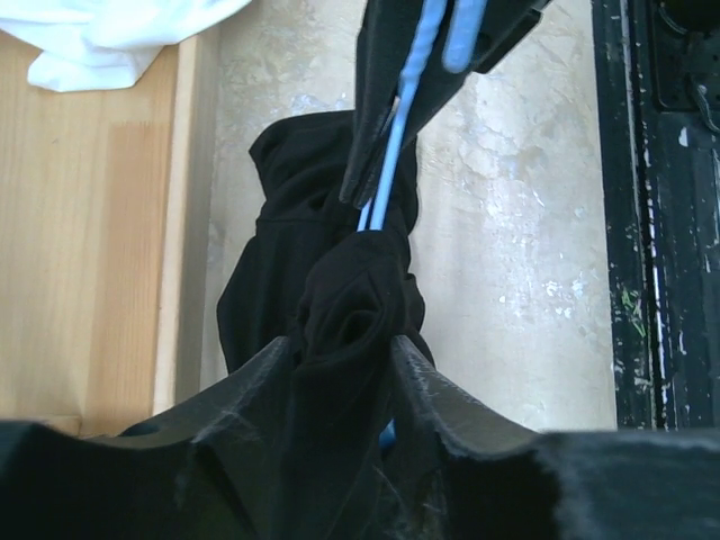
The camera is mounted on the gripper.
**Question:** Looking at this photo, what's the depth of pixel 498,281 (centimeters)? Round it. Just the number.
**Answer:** 39

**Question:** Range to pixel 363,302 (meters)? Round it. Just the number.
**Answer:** 0.18

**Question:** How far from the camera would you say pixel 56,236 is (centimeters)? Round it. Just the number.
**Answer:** 39

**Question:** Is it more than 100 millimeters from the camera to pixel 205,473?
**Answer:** No

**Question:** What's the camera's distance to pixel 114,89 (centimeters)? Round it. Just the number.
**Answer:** 40

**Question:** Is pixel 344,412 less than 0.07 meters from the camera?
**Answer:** No

